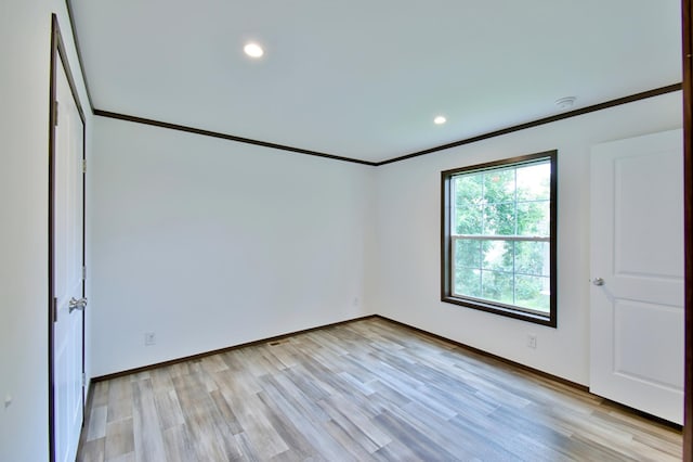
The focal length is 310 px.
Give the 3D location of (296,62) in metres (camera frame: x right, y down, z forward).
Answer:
(-0.32, -1.07, 1.94)

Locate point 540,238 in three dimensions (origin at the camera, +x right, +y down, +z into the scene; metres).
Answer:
(1.87, 0.07, 2.95)

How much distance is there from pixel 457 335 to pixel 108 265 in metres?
3.68

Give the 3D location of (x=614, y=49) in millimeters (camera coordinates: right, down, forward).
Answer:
(1562, -1057, 1783)

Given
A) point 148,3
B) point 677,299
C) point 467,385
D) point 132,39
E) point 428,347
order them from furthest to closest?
point 428,347
point 467,385
point 677,299
point 132,39
point 148,3

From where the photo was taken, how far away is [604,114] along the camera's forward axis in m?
2.52

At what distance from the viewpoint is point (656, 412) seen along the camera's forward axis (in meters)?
2.19

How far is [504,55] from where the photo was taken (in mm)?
1851

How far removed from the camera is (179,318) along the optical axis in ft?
10.2

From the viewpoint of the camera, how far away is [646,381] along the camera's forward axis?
87.8 inches

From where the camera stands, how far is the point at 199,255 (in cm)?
323

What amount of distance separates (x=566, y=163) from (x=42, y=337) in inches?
143

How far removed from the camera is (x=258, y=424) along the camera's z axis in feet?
7.17

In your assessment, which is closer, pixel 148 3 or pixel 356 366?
pixel 148 3

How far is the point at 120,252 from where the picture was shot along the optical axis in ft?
9.25

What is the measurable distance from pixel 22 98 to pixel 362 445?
2344 mm

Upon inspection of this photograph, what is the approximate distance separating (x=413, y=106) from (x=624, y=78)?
1443 mm

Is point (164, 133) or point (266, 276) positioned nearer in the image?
point (164, 133)

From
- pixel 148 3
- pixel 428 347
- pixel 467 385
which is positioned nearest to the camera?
pixel 148 3

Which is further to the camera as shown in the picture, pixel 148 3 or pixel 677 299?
pixel 677 299

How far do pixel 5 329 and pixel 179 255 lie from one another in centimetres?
244

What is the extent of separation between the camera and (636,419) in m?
2.24

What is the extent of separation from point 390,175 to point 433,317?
2.10m
